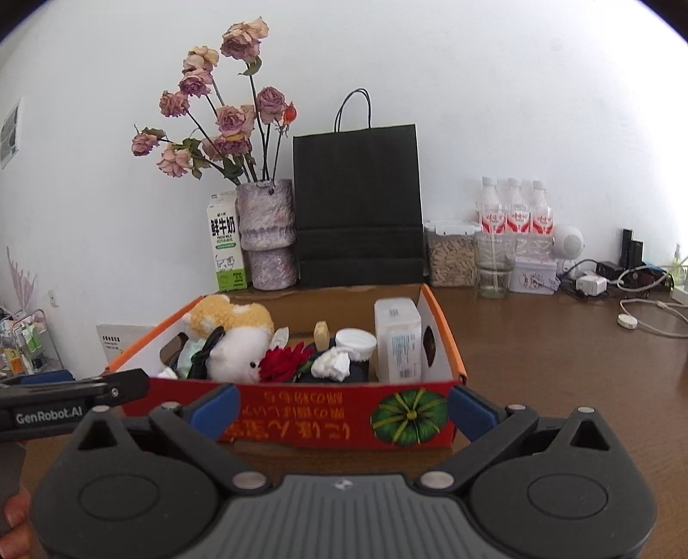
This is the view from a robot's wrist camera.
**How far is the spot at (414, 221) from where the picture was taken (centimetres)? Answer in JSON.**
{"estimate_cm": 57.4}

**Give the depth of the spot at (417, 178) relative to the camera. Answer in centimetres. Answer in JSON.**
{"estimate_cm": 54.0}

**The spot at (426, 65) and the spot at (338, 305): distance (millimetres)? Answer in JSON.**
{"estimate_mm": 583}

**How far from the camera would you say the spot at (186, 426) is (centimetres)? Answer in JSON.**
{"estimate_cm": 7.3}

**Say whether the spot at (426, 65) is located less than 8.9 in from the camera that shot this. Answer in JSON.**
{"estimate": false}

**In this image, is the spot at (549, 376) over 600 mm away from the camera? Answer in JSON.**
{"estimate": false}

